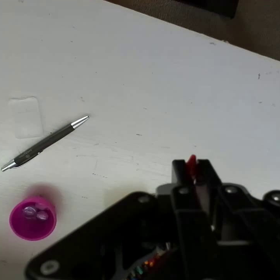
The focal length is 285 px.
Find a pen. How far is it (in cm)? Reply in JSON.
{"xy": [46, 143], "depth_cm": 38.3}
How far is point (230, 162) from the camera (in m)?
0.433
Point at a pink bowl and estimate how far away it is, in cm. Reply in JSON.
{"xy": [32, 233], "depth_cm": 39.1}
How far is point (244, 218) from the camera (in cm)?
10.0
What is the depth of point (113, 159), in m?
0.408
